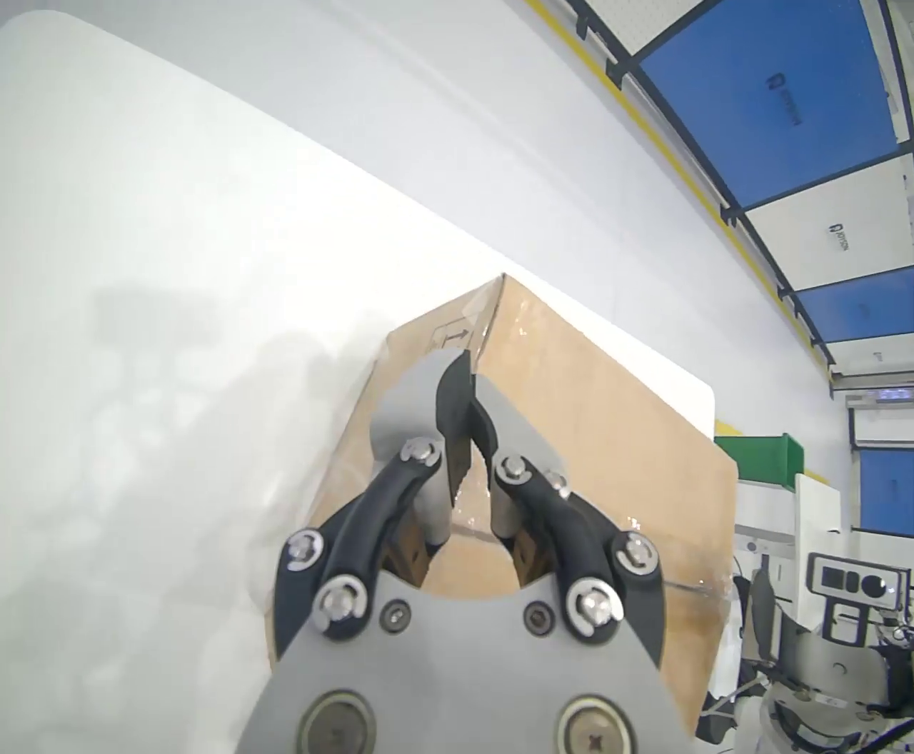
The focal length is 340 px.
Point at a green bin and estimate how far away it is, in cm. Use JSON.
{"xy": [762, 459], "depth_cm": 153.1}
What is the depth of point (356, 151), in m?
0.964
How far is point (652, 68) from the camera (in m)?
1.780
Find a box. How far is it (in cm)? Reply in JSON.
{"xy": [636, 459], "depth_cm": 22.1}
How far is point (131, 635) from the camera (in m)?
0.194
